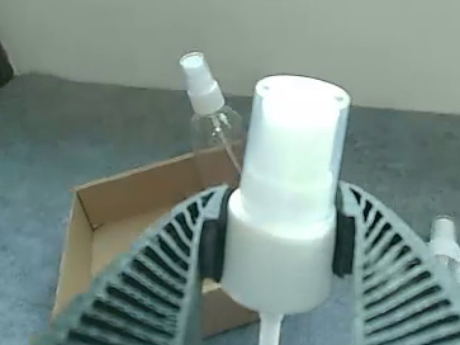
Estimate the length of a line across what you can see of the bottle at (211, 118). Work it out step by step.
Actual size ≈ 3.5 cm
Edge pixels: (191, 122), (238, 115)
Apparent size = √((238 - 191)² + (122 - 115)²) = 48 px
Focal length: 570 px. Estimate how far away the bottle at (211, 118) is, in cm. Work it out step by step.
Distance from the camera = focal length · actual size / apparent size = 570 · 3.5 / 48 = 41.6 cm
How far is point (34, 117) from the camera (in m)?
0.67
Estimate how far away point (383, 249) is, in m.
0.10
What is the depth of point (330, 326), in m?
0.35
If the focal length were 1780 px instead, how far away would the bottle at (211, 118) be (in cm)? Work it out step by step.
Distance from the camera = focal length · actual size / apparent size = 1780 · 3.5 / 48 = 129.8 cm
